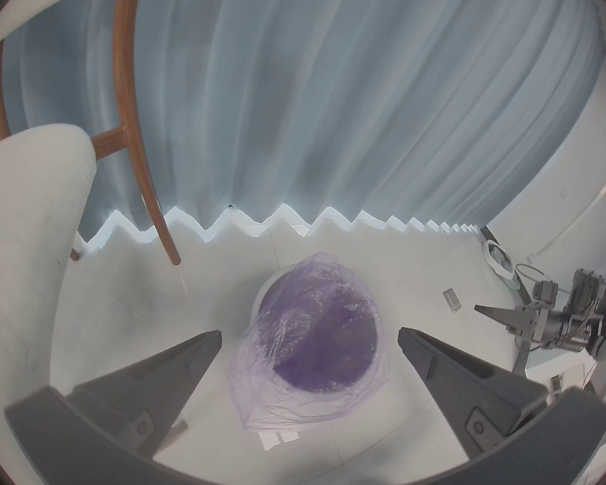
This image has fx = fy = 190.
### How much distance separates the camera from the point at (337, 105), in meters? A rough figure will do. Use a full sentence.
Measured from the camera, the point at (337, 105) is 0.43 meters away.

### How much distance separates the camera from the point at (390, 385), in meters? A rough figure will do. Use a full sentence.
Measured from the camera, the point at (390, 385) is 0.46 meters away.

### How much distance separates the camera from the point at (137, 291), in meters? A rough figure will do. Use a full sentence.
Measured from the camera, the point at (137, 291) is 0.41 meters away.

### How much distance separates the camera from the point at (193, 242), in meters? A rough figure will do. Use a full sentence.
Measured from the camera, the point at (193, 242) is 0.56 meters away.

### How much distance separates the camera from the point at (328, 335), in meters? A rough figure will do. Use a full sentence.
Measured from the camera, the point at (328, 335) is 0.32 meters away.

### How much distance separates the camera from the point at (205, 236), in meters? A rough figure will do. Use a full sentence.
Measured from the camera, the point at (205, 236) is 0.58 meters away.

